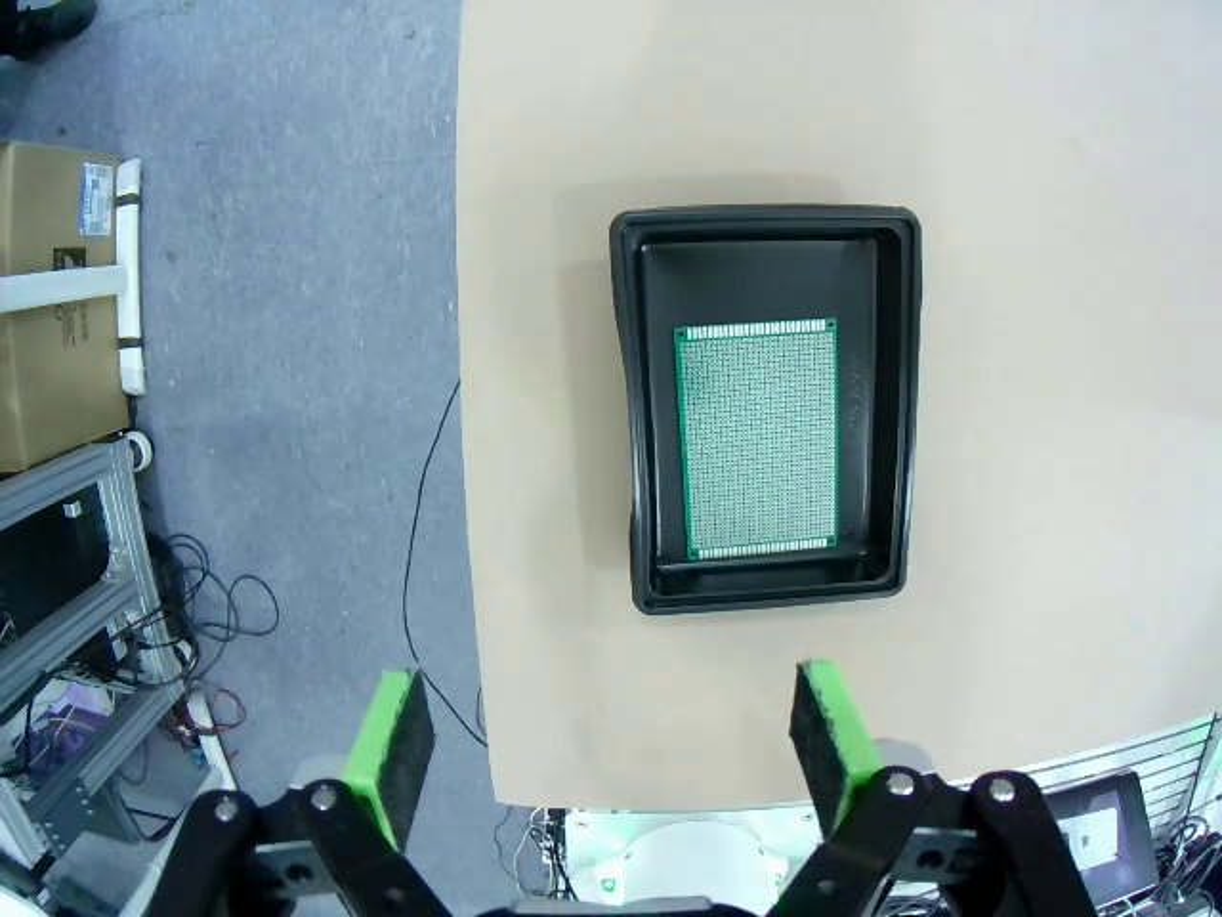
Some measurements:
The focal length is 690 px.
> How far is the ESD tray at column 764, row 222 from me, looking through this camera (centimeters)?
28 centimeters.
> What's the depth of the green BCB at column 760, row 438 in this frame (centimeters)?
33 centimeters.
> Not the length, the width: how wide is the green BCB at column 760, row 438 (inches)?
3 inches.
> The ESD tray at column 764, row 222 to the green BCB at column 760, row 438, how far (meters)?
0.11 meters.
